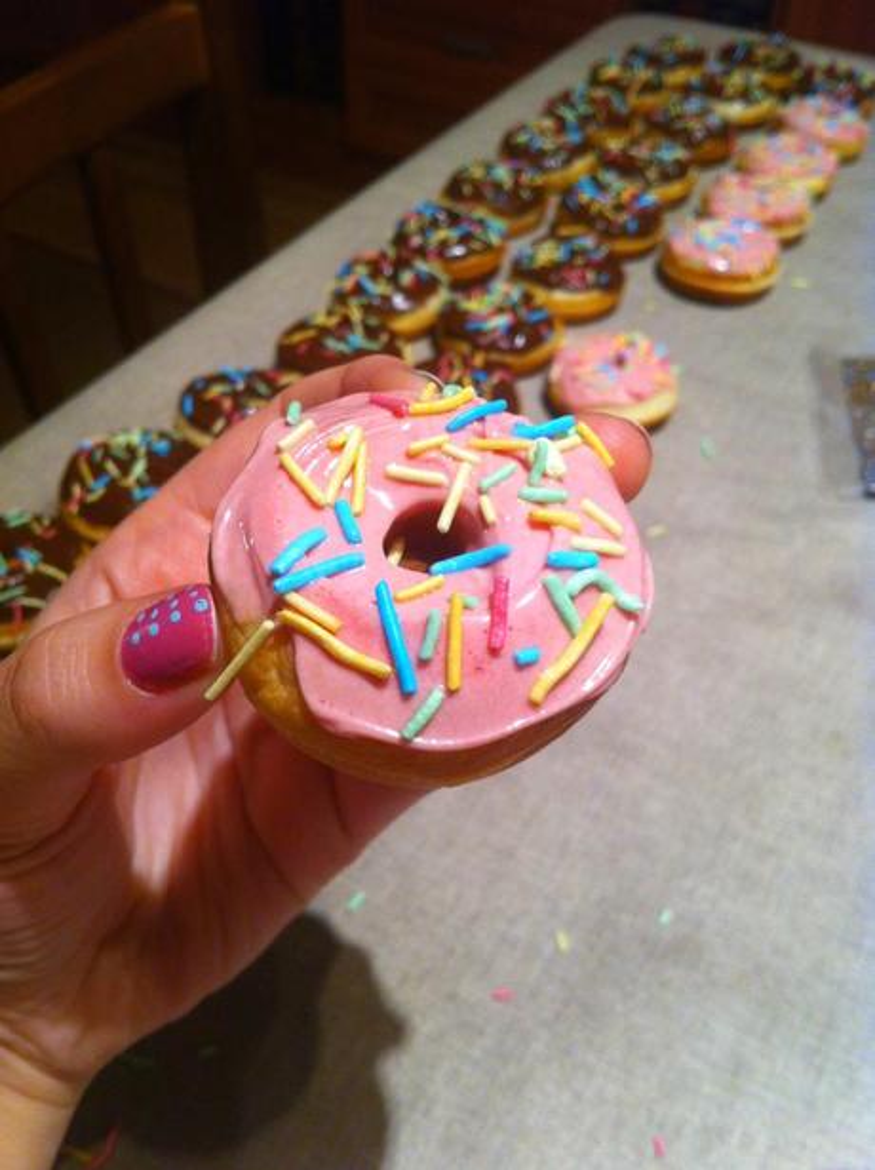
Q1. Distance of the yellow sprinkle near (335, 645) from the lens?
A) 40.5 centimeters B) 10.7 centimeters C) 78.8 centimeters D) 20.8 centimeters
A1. D)

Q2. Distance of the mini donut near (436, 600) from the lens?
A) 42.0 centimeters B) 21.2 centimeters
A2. B)

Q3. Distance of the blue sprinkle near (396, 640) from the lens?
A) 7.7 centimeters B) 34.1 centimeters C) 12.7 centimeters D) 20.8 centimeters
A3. D)

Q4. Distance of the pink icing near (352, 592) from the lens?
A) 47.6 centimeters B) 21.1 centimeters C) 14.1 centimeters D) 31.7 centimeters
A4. B)

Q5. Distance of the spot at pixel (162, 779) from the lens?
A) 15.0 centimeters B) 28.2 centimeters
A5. B)

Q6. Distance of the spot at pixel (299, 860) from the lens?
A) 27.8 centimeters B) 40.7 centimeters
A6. A)

